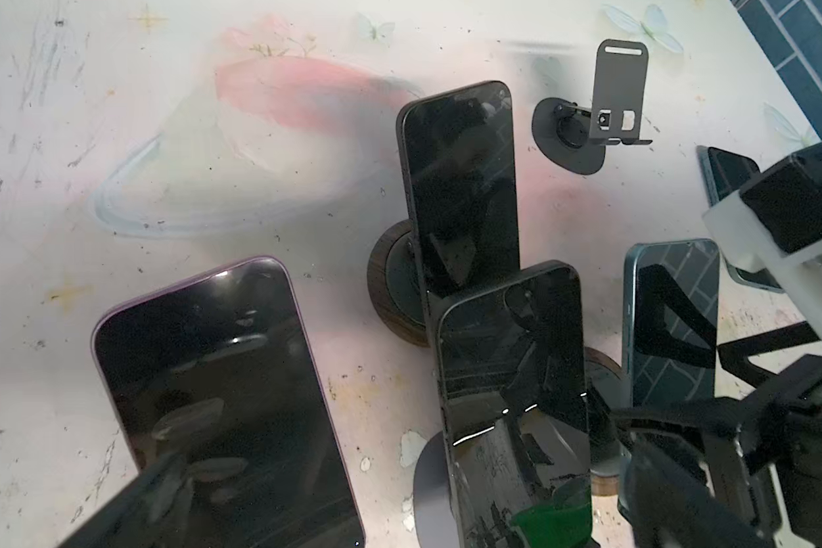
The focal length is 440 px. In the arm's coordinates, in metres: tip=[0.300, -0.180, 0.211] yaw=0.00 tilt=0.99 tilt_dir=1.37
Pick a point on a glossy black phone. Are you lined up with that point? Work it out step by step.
Glossy black phone: pixel (205, 361)
Spot straight below the gripper: (321, 470)
Error right in the picture ~ -0.051 m
Error up in the picture ~ 0.035 m
Picture right, in the arm's axes = (cos(yaw), sin(yaw)) = (cos(0.00), sin(0.00)) = (1.000, 0.000)
Picture up, in the arm's axes = (-sin(yaw), cos(yaw)) = (0.000, 1.000)
Move = error right * picture right + error up * picture up = -0.051 * (1.000, 0.000) + 0.035 * (0.000, 1.000) = (-0.051, 0.035) m
Target = tip + move = (0.300, -0.180) + (-0.051, 0.035) = (0.249, -0.145) m
Distance to move = sqrt((-0.051)**2 + 0.035**2) = 0.062 m
Lined up (within 0.02 m)? 0.062 >= 0.02, so no
